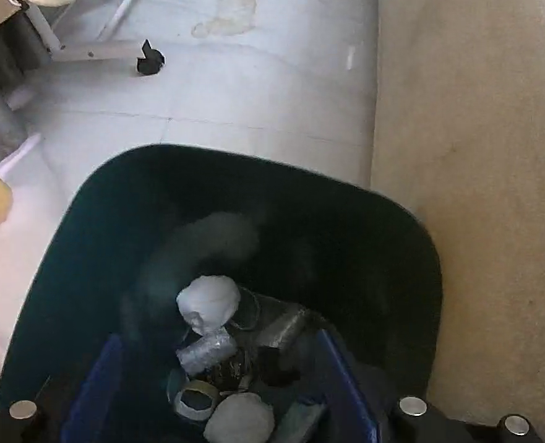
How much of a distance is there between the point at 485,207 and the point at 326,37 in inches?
23.95

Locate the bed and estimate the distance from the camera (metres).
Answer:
[528, 126], 0.112 metres

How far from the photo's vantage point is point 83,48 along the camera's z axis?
58.3 cm

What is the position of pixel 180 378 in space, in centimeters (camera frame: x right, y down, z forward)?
(-9.7, 17.4, 38.4)

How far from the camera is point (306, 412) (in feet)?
1.191

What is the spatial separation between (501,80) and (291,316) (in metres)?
0.336

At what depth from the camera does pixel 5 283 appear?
0.485 m

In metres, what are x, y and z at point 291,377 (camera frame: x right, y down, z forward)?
(0.025, 0.173, 0.398)

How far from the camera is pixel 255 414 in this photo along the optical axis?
36.4 centimetres

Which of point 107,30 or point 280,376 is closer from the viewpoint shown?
point 280,376

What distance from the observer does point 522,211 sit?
10.8 centimetres

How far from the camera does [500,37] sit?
136 mm

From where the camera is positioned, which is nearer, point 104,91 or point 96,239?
point 96,239

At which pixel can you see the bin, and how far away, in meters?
(107,213), 0.234 meters

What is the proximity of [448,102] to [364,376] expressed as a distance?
0.162m

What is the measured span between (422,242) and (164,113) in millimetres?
514

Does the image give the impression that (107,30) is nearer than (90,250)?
No

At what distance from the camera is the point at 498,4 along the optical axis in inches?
5.42

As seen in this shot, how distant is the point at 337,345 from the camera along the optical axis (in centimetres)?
10.1
